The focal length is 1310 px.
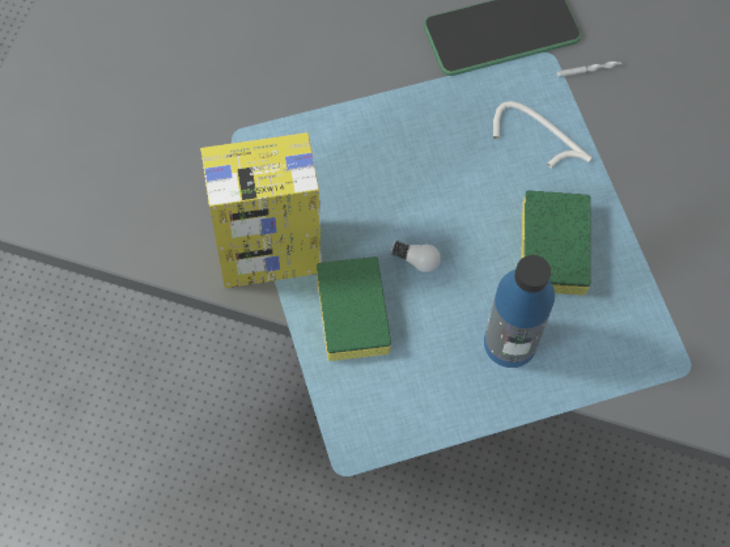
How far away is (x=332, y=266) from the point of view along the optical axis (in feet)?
4.197

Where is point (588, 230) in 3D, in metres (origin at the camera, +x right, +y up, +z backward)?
(0.221, 0.042, -1.301)

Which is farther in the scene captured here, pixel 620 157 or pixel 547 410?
pixel 620 157

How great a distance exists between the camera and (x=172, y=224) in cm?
132.6

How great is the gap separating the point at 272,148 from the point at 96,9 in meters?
0.386

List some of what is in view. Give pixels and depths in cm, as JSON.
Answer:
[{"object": "bulb", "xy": [417, 255], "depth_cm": 128.9}, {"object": "box", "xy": [264, 208], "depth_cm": 116.1}, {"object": "sponge", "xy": [560, 237], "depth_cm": 129.7}, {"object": "bottle", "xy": [520, 313], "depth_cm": 115.7}]

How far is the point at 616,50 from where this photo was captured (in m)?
1.425

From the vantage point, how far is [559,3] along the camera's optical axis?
144.0 centimetres

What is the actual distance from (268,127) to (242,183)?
23.9 cm

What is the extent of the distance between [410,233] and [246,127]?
0.686 feet

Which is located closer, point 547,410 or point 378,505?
point 547,410

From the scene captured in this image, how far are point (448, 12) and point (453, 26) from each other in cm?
2.0

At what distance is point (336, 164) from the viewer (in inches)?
53.48

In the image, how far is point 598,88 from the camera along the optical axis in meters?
1.404

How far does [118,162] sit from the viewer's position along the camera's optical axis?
4.443ft

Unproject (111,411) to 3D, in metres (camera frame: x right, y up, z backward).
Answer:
(-0.393, -0.214, -2.046)

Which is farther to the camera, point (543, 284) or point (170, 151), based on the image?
point (170, 151)

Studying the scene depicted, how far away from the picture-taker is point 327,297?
49.81 inches
